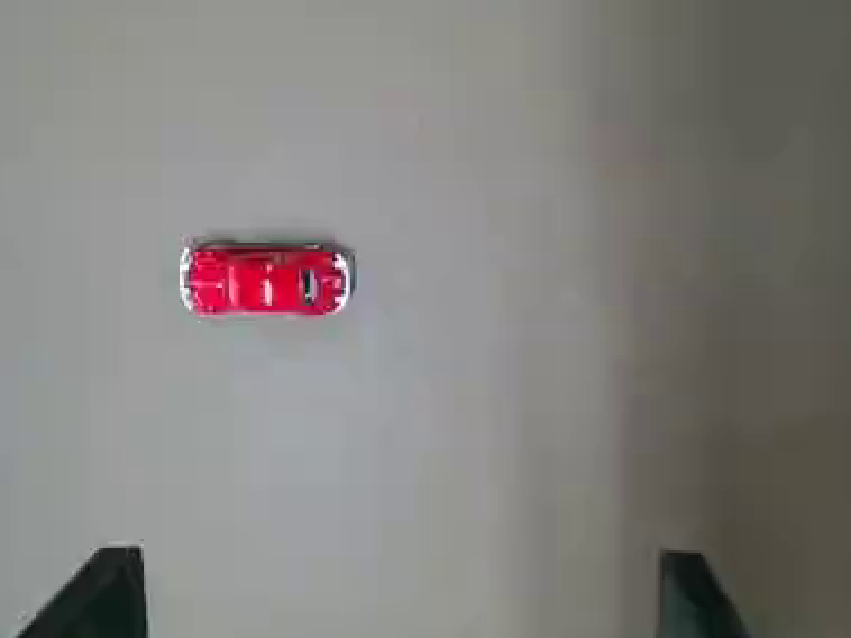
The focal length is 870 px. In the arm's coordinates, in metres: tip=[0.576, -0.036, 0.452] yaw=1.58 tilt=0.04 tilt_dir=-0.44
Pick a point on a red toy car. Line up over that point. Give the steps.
Red toy car: pixel (268, 279)
Spot straight below the gripper: (462, 251)
Gap right in the image ~ -0.129 m
Gap up in the image ~ -0.015 m
Image right, in the arm's axes = (cos(yaw), sin(yaw)) = (cos(1.58), sin(1.58)) = (-0.009, 1.000)
Image up, in the arm's axes = (-sin(yaw), cos(yaw)) = (-1.000, -0.009)
Move = gap right * image right + gap up * image up = -0.129 * (-0.009, 1.000) + (-0.015) * (-1.000, -0.009) = (0.016, -0.129) m
Goal = tip + move = (0.576, -0.036) + (0.016, -0.129) = (0.592, -0.165) m
Length of the move = sqrt(0.016**2 + (-0.129)**2) = 0.130 m
Lined up before the move (within 0.02 m)? 0.130 >= 0.02, so no
